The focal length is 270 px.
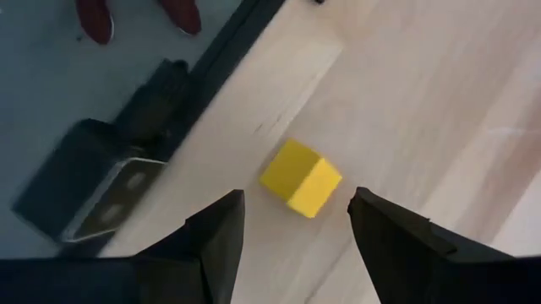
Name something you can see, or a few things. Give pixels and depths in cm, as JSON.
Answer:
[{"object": "yellow block", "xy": [300, 178], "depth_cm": 14.4}]

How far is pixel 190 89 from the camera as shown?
0.156 meters

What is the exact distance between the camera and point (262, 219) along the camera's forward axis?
15.5cm

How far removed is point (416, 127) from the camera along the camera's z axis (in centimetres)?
16.5

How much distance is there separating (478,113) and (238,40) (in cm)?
15.4

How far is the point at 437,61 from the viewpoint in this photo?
16.9 cm

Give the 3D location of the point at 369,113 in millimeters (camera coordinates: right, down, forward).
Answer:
(59, -24, 163)

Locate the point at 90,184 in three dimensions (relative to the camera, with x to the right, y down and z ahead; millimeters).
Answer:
(-68, 12, 102)

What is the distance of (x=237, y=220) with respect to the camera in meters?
0.093

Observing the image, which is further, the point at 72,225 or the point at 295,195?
the point at 295,195

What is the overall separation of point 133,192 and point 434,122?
0.175 meters

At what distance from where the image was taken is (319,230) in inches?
6.18

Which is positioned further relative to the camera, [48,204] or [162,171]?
[162,171]

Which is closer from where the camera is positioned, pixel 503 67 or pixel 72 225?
pixel 72 225

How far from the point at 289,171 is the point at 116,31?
0.424 feet

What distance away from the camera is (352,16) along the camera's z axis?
166 millimetres

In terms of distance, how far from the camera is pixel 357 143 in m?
0.162

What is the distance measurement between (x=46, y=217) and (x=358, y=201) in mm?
115
